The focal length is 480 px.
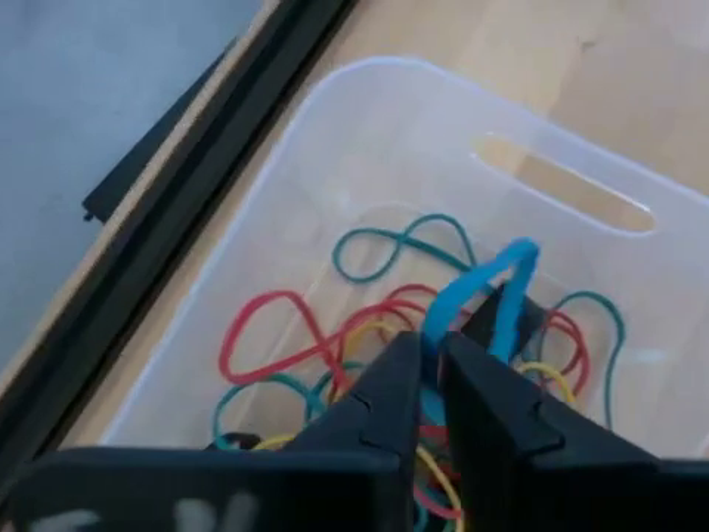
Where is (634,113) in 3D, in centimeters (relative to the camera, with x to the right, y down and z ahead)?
(11.7, -6.4, 19.5)

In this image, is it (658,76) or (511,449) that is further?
(658,76)

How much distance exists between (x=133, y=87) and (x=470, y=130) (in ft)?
0.487

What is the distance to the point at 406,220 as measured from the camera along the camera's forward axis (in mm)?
188

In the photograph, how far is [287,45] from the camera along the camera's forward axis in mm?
195

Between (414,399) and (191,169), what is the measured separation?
146mm

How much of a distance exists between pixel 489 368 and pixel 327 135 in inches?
5.41

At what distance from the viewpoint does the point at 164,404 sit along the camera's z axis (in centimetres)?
18.0

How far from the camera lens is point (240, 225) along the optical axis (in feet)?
0.623

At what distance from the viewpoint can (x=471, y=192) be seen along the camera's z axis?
19.0cm

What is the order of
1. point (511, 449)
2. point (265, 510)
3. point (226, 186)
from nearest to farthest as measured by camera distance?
1. point (265, 510)
2. point (511, 449)
3. point (226, 186)

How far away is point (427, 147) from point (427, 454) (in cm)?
11.7

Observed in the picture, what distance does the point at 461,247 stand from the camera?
0.185 m

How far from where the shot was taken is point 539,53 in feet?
0.657

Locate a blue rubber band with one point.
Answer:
[482, 280]

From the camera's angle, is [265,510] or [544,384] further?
[544,384]

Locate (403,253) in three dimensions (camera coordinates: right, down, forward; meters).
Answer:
(0.019, -0.005, 0.185)

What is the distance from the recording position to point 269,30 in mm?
191
